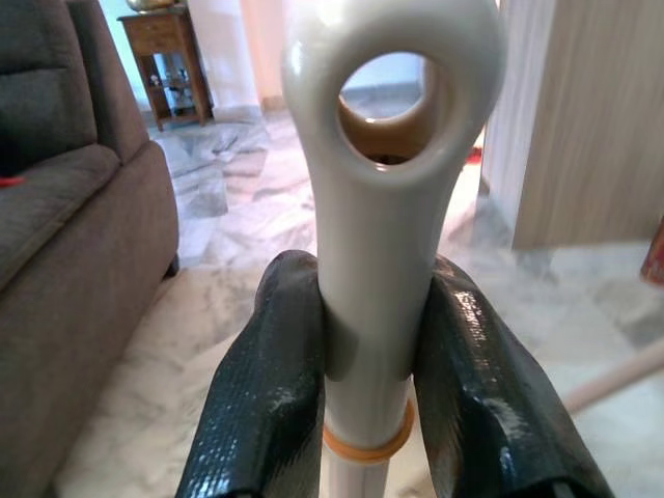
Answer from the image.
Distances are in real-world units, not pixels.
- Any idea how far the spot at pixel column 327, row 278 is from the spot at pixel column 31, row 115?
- I'd say 109.4 cm.
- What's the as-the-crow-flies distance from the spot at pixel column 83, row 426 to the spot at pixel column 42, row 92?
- I'd say 75.3 cm.
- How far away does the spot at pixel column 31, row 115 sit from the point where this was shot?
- 90.6 cm.
